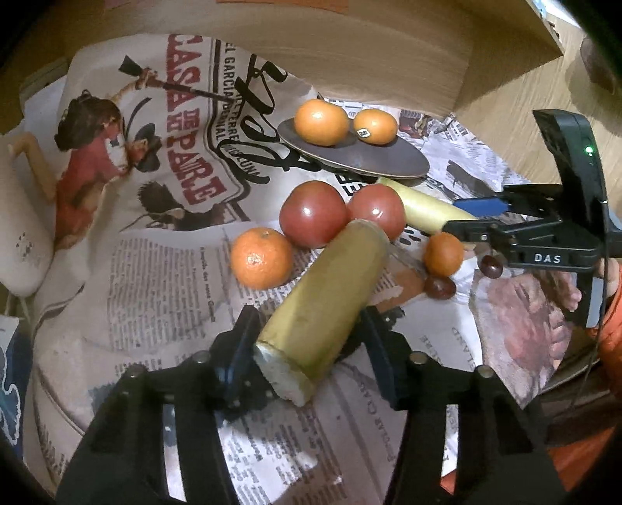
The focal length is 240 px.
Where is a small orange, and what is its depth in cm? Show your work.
Location: (260, 258)
Opposite edges: (230, 258), (293, 258)
Size in the image = 293 − 230 = 63 px
Real size ≈ 3.5 cm
Distance = focal length × real size / size in the image = 240 × 3.5 / 63 = 13.3 cm
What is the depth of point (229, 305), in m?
0.128
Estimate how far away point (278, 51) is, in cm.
27.2
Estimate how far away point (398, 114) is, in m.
0.409
